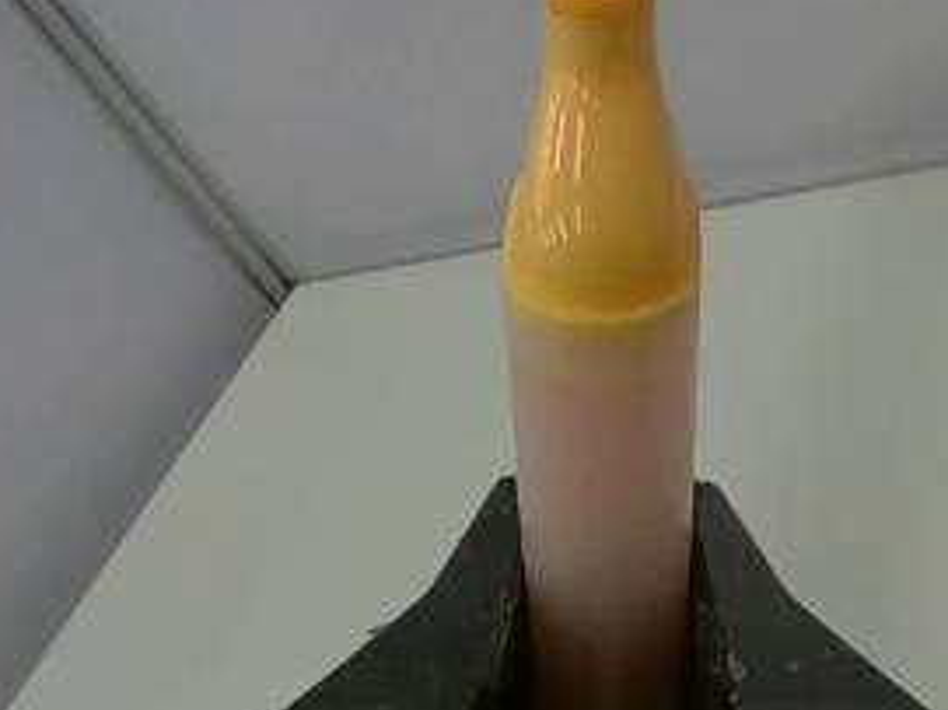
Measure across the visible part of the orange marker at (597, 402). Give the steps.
True span ~ 1.4 cm
Edge pixels: (512, 402), (694, 402)
Span in pixels = 694 - 512 = 182 px
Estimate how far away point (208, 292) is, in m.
1.202
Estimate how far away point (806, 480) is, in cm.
73.0
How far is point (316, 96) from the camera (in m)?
1.067
